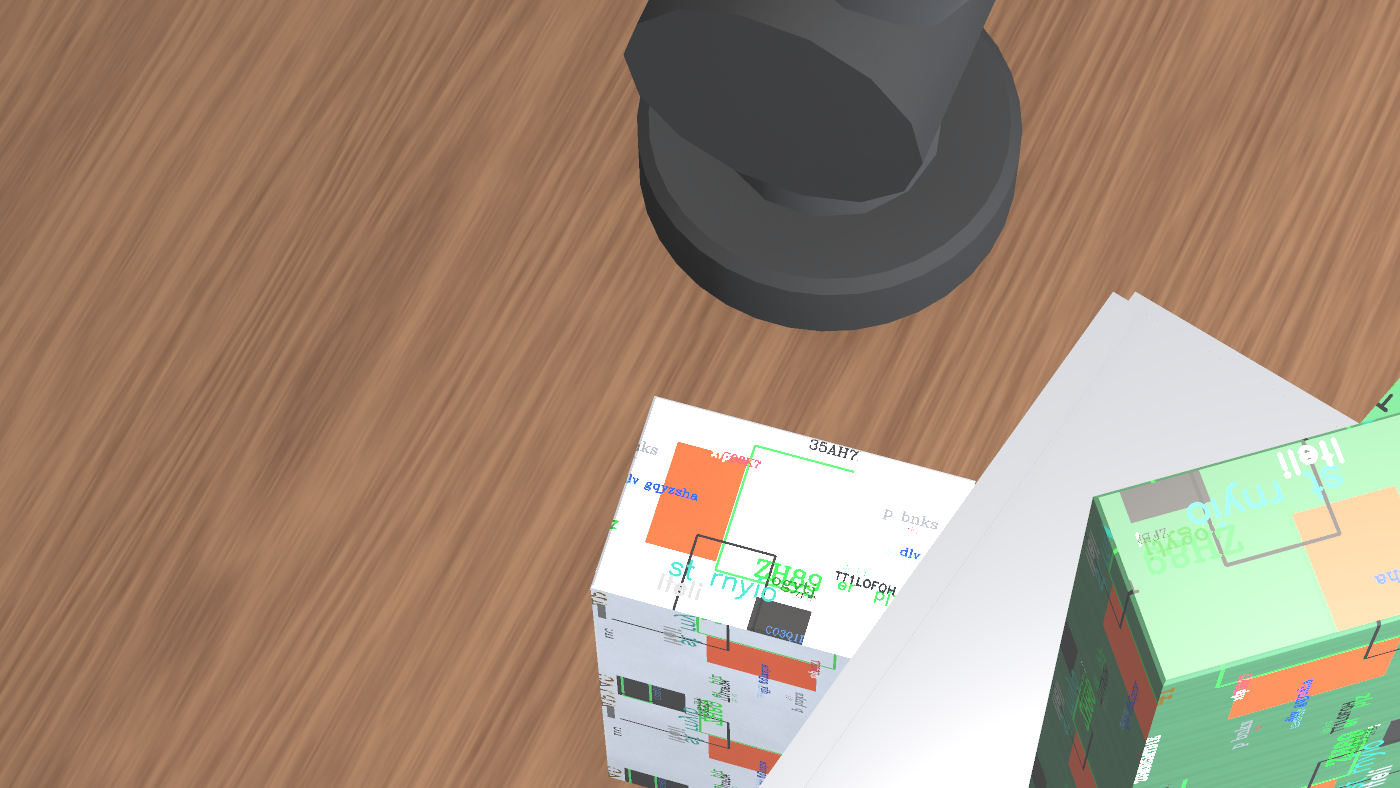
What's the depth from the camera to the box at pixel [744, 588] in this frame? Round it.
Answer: 40 inches.
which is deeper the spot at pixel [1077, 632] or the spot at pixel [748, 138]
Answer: The spot at pixel [748, 138].
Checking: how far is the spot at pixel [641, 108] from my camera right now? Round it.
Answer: 48 inches.
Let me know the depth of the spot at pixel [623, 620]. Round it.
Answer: 41 inches.
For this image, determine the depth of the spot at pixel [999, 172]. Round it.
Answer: 48 inches.
